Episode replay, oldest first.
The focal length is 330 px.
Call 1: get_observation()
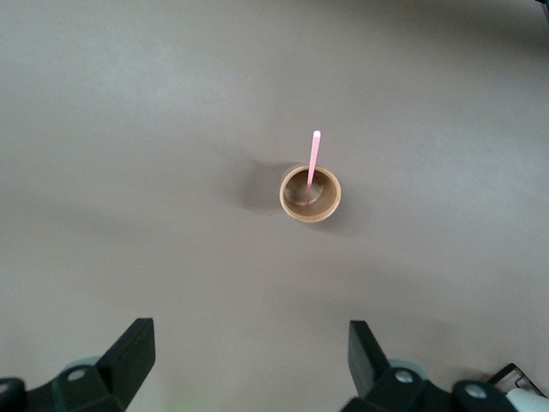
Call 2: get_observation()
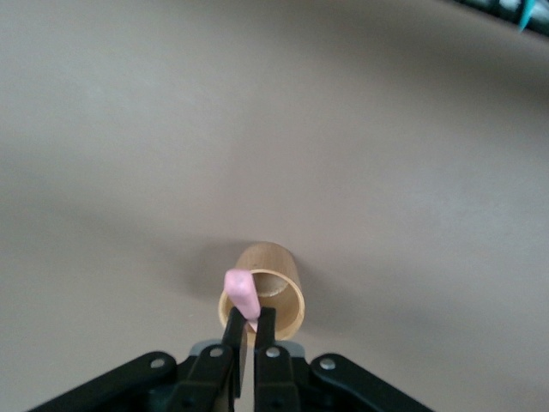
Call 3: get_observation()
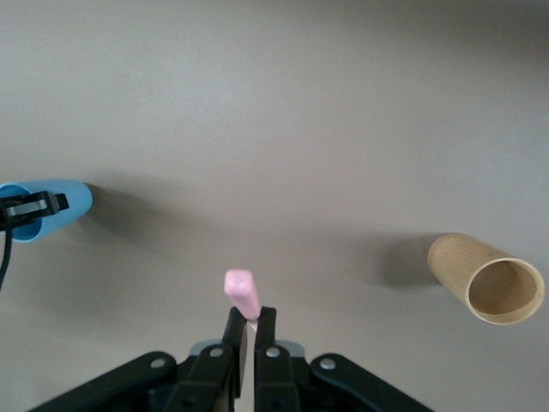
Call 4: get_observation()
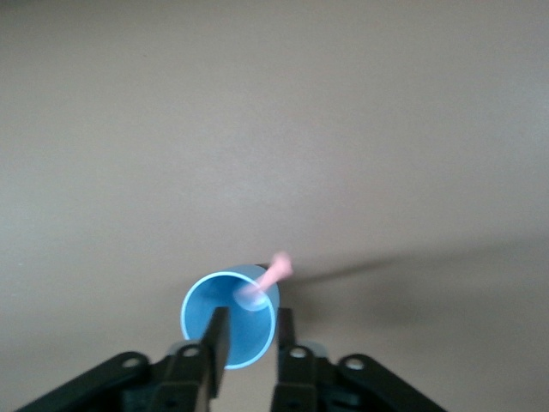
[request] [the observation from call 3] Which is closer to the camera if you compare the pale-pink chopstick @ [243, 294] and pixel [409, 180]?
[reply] The pale-pink chopstick @ [243, 294], it seems.
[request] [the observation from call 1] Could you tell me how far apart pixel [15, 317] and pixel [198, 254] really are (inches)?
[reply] About 14.7 in.
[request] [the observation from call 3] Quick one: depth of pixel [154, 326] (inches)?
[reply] Maybe 21.9 in.
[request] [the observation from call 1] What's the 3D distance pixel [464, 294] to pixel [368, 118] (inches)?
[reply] It comes to 14.6 in.
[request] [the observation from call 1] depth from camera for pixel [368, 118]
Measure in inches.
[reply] Its depth is about 22.1 in.
